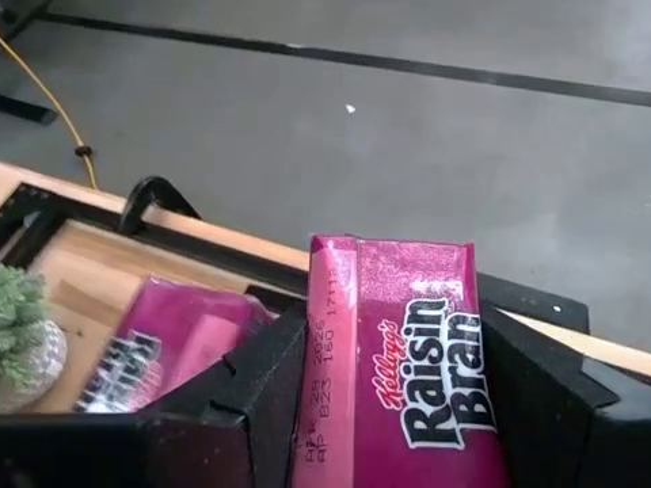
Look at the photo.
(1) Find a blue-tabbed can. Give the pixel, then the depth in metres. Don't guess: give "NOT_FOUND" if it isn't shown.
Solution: NOT_FOUND
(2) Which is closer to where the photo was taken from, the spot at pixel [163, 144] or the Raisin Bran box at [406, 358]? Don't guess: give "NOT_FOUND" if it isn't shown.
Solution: Raisin Bran box at [406, 358]
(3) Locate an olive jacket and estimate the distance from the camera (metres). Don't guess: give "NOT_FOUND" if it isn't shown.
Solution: NOT_FOUND
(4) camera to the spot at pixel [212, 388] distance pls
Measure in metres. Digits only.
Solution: 0.06
